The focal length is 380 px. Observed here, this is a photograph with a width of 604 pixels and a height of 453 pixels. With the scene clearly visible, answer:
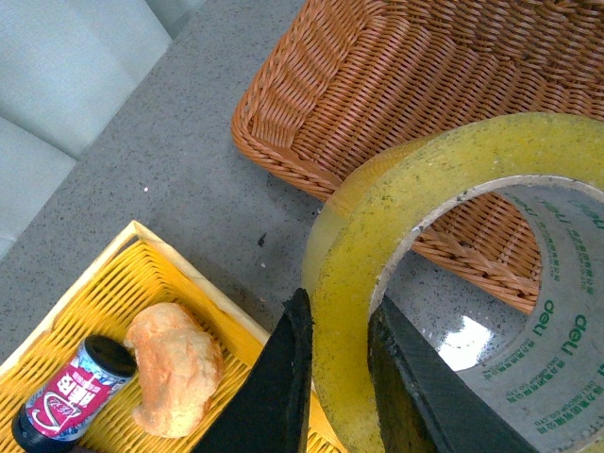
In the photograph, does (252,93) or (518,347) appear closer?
(518,347)

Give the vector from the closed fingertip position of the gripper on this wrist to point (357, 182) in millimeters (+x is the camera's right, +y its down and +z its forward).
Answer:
(5, -32, 1)

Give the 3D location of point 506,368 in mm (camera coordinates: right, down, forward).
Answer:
(74, 49, 135)

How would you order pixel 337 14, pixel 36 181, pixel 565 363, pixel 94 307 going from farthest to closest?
pixel 36 181 > pixel 337 14 > pixel 94 307 > pixel 565 363

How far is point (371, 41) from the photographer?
0.354m

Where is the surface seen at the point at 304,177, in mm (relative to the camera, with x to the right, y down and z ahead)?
(2, -39, 274)

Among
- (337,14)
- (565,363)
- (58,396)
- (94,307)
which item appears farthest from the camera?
(337,14)

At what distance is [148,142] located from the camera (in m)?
0.379

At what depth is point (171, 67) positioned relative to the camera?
0.401m

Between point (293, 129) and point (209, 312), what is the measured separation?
17.3 cm

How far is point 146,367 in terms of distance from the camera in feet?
0.876

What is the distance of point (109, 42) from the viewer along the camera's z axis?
0.352 metres

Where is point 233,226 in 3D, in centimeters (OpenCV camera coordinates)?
(-6.2, -0.5, 34.2)

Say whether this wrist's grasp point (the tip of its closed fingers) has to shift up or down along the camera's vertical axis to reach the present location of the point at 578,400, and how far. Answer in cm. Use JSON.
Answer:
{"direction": "down", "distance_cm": 3.2}

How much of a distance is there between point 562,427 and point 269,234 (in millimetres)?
255

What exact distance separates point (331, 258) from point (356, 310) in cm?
1.4

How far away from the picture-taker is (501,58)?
13.17 inches

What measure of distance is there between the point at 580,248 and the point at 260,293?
0.800 ft

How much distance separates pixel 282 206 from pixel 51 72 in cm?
23.3

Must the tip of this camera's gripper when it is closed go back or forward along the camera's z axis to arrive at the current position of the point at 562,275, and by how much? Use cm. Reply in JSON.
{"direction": "forward", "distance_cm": 2.7}

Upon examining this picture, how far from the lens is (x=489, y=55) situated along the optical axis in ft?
1.106

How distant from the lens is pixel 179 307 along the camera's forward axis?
0.287 meters

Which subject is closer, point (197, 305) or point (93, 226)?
point (197, 305)

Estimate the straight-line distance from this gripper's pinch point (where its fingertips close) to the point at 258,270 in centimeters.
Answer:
23.2

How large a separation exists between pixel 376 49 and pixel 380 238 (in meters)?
0.319

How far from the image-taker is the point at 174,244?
0.345 meters

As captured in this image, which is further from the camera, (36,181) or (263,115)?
(36,181)
